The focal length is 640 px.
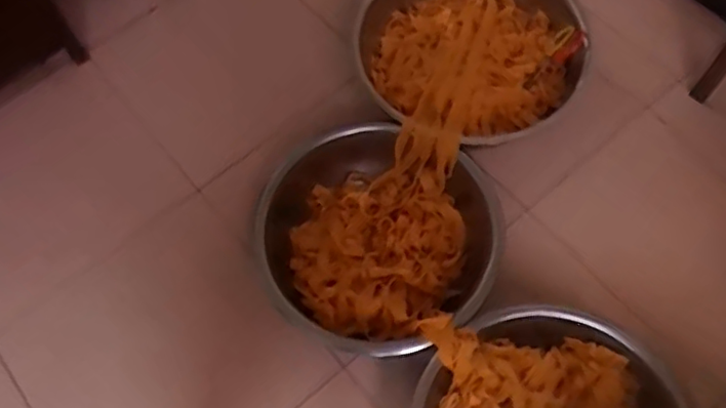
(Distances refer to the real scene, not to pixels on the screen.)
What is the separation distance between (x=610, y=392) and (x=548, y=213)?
1.410 feet

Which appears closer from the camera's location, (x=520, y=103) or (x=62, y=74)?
(x=520, y=103)

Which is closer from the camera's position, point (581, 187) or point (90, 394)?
point (581, 187)

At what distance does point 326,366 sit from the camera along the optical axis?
4.611ft

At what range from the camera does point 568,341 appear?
1.35m

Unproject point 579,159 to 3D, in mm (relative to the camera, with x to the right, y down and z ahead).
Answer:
(512, -105, 1503)

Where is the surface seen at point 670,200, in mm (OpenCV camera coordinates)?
(708, -8, 1468)

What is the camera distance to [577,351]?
1329mm

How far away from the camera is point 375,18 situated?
1.63 m

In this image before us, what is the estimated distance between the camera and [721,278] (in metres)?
1.43

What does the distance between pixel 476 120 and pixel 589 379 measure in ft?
2.05

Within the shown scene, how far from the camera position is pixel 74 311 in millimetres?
1615

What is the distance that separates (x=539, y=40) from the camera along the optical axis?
164.6 centimetres

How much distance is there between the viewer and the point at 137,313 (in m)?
1.67

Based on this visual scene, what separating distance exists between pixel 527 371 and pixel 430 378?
0.22 m

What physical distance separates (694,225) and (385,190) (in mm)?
711

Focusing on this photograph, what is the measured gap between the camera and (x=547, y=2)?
1.80 meters

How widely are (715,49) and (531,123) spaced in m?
0.53

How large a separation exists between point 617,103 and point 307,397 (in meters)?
0.98

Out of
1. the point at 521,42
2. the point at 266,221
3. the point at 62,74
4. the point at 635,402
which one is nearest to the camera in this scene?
the point at 635,402

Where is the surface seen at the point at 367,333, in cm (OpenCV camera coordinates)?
(1.0, 28.0, 137.5)

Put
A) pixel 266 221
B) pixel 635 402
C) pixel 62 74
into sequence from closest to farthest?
pixel 635 402, pixel 266 221, pixel 62 74

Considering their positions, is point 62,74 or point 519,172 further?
point 62,74
